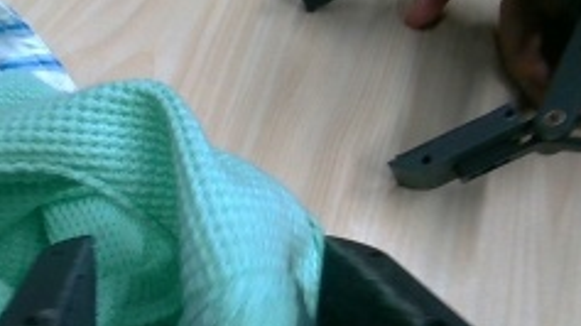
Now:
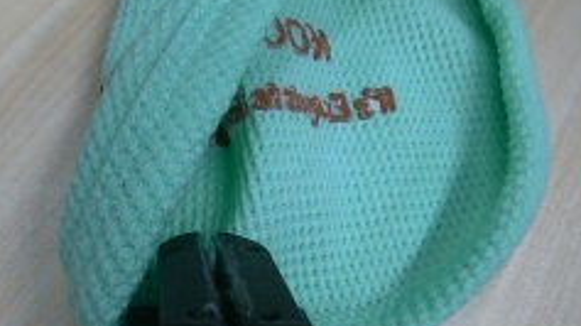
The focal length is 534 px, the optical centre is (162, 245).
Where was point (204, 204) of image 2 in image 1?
out of view
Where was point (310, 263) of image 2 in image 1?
out of view
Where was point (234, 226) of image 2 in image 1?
out of view
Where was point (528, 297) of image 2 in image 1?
out of view
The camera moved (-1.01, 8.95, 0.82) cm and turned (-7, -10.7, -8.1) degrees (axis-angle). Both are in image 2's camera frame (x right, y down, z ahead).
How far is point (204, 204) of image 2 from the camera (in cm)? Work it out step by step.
In image 1: out of view, so can't triangulate
Estimated depth: about 10.2 cm
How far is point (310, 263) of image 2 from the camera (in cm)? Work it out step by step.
In image 1: out of view, so can't triangulate
Estimated depth: about 10.0 cm
